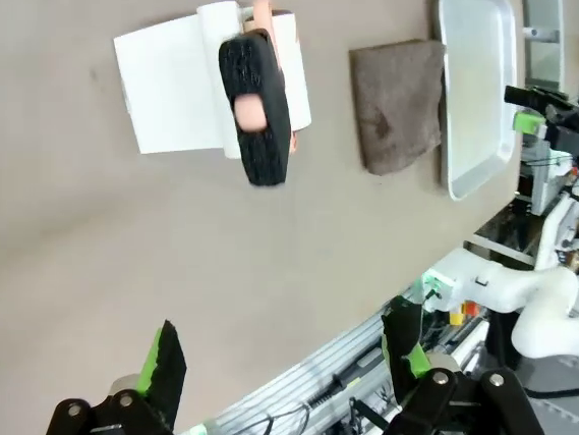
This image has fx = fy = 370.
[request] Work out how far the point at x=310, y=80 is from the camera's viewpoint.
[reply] approximately 378mm
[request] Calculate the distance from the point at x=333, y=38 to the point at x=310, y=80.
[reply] approximately 60mm
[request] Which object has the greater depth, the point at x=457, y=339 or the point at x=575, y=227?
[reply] the point at x=575, y=227
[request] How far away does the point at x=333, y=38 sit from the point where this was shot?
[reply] approximately 378mm
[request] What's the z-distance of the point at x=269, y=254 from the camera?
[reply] approximately 414mm
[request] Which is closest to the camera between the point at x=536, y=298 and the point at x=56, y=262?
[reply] the point at x=56, y=262
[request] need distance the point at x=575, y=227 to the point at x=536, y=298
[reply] approximately 2194mm
